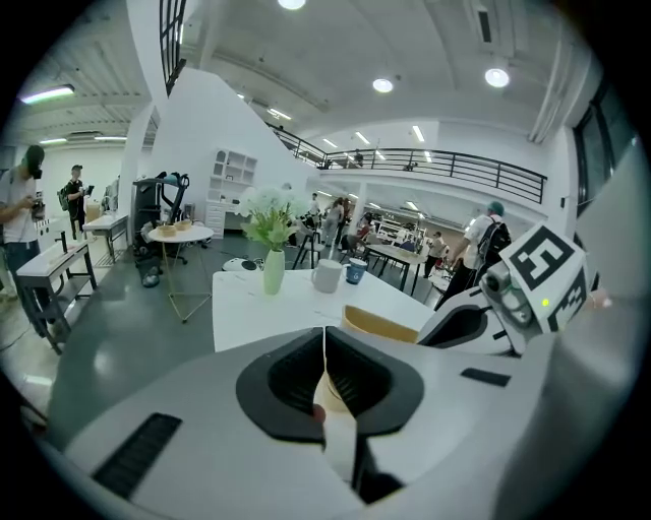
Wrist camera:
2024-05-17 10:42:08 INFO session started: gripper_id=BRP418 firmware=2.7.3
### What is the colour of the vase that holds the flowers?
The vase is light green.

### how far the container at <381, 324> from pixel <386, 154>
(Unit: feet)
18.1

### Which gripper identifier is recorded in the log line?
The gripper identifier recorded in the log line is BRP418.

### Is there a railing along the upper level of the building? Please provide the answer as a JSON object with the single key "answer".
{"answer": "yes"}

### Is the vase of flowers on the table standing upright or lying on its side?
Standing upright

